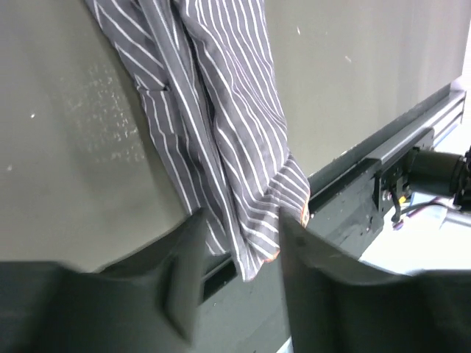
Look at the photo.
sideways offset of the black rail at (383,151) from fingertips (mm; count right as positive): +190
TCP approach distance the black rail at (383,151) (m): 0.194
